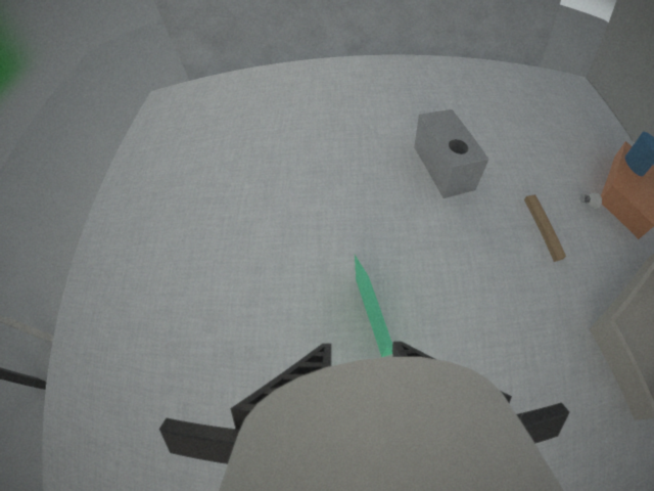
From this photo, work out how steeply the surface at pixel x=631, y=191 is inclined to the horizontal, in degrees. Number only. 0
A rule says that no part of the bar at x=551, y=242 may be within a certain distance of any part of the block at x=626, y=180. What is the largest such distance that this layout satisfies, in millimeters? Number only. 124
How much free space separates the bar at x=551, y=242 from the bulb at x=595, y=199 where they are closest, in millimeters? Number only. 77
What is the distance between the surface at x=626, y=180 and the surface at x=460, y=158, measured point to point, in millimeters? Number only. 289
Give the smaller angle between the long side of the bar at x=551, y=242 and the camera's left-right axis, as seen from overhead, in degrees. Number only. 80
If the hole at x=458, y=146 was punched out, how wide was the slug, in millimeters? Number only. 24
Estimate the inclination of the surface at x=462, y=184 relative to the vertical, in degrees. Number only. 0
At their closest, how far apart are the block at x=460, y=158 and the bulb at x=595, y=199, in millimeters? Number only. 166
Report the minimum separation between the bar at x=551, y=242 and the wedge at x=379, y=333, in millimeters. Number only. 220
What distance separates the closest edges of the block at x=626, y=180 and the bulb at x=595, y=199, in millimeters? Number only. 10
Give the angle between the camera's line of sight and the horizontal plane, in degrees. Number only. 62
